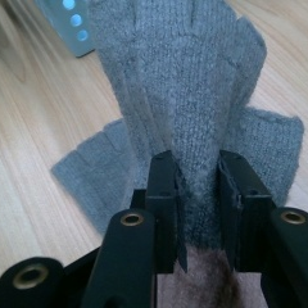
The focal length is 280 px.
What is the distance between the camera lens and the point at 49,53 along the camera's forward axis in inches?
10.28

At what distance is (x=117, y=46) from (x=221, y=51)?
4.0 centimetres

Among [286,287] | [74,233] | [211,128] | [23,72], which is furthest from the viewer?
[23,72]

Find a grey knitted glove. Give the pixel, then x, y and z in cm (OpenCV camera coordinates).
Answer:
[190,82], at (1.3, -2.5, 9.6)

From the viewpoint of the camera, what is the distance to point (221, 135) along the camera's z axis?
0.105 meters

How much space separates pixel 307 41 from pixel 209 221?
8.87 inches

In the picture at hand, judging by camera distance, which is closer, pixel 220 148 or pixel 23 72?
pixel 220 148

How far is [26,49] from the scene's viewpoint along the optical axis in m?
0.266

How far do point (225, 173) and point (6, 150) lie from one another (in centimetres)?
19.4

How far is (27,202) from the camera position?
0.676 feet

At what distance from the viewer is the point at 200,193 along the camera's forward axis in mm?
95

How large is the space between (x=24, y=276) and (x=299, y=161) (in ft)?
0.637

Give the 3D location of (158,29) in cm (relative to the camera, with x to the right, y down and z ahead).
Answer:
(0.2, -4.6, 10.2)

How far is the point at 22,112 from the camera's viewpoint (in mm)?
238

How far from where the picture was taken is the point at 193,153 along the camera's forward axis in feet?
0.316

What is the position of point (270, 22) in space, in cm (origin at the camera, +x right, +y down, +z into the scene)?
(10.9, -12.3, 25.3)

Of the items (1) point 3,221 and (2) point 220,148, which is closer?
(2) point 220,148

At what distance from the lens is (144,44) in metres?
0.102
